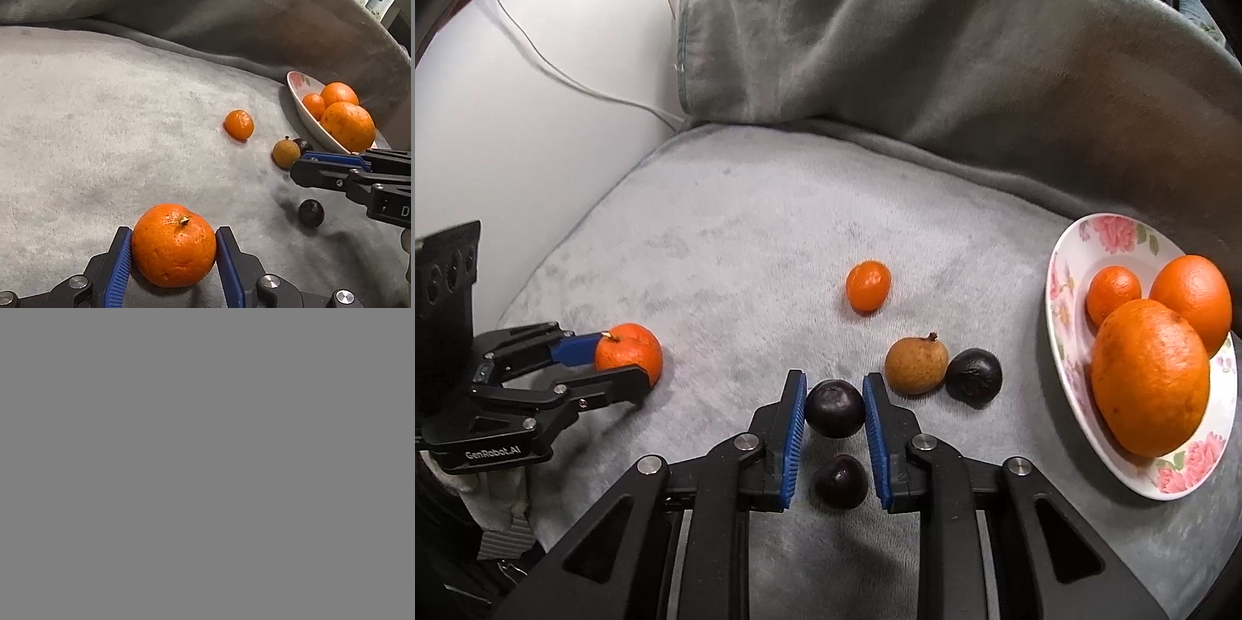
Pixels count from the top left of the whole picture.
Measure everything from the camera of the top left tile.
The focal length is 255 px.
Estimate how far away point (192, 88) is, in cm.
24.5
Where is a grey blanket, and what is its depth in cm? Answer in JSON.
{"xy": [14, 150], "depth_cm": 13.8}
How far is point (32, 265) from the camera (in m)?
0.10
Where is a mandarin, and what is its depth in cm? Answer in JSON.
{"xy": [174, 251], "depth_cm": 9.7}
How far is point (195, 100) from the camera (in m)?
0.23
